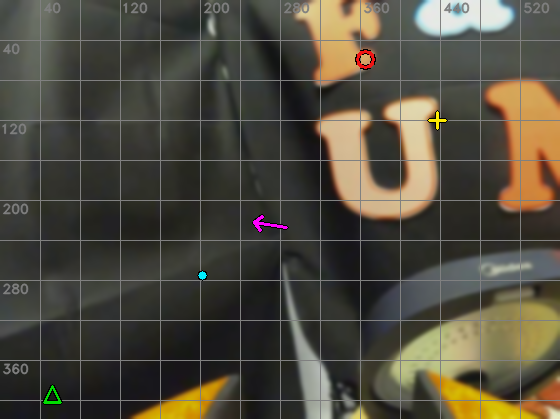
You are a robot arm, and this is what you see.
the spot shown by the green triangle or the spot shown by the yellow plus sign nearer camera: The spot shown by the green triangle.
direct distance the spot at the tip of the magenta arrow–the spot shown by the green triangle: 74.4 cm.
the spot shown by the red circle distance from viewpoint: 82.3 cm.
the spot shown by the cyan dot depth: 82.4 cm.
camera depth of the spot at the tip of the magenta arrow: 103.9 cm.
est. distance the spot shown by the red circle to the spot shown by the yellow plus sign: 26.8 cm.
